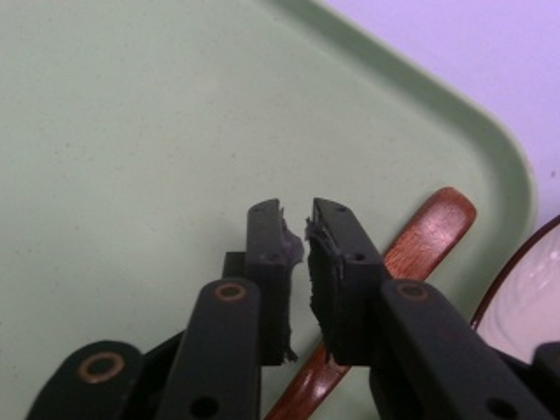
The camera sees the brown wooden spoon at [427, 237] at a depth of five inches.
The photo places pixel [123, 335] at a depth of five inches.
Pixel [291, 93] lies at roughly six inches from the camera.
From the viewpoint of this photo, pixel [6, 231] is five inches away.
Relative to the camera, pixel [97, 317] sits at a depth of five inches.
